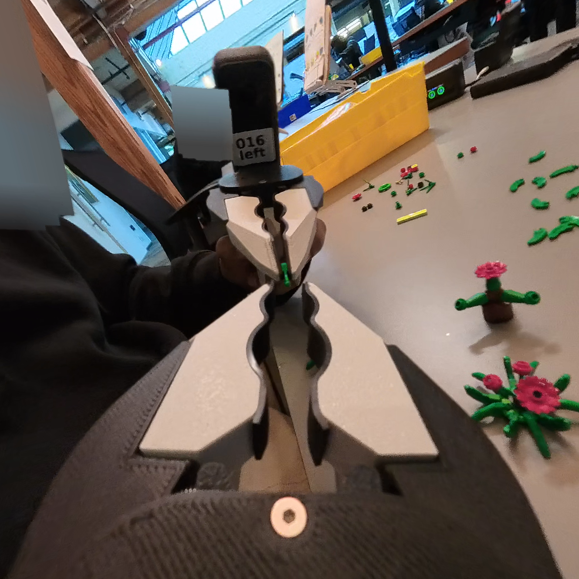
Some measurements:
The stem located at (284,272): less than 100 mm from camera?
Nope

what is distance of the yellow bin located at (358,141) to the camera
Maybe 558 mm.

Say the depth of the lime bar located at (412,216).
The depth is 338 mm.

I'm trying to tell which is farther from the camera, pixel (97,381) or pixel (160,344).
Pixel (160,344) is deeper.

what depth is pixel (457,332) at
192 mm or so.

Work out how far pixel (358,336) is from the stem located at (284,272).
I get 75 mm.

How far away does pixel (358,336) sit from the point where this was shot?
That's 97 mm.

